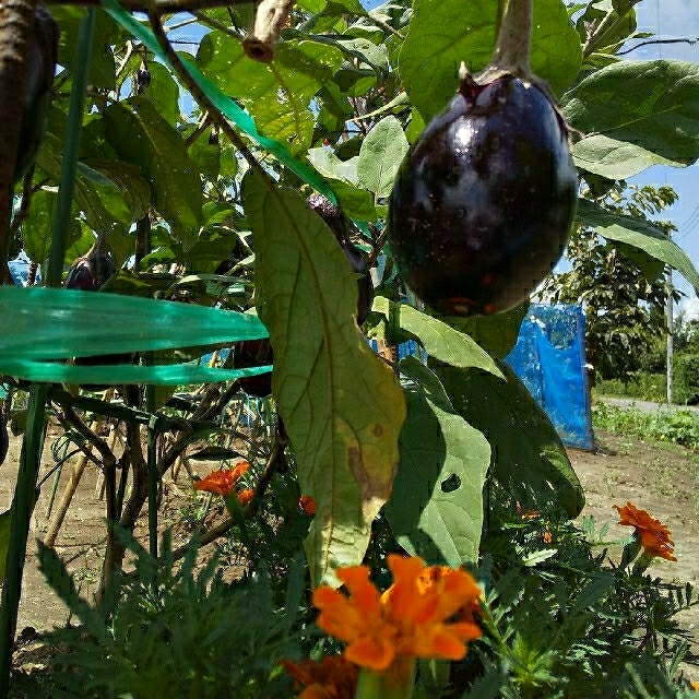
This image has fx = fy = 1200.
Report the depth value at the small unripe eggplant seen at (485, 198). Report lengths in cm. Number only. 52.2
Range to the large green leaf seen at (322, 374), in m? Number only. 0.587
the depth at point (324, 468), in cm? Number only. 57.6
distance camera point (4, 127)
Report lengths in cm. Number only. 45.3
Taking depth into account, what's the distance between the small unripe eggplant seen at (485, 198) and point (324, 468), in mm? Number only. 152
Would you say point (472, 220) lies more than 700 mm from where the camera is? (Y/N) N.
